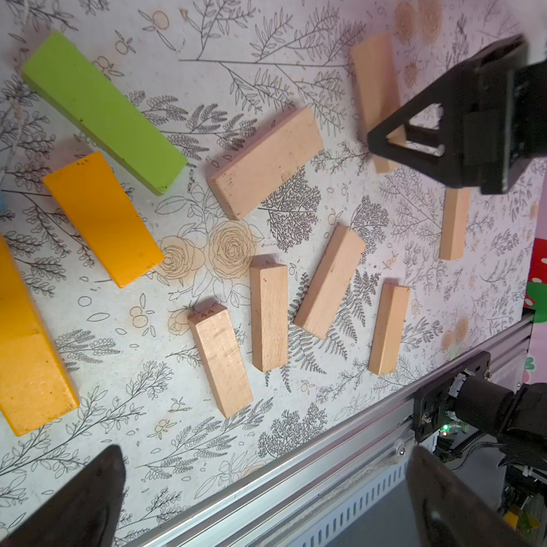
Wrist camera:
fingertips → the green block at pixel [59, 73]:
17.5 cm
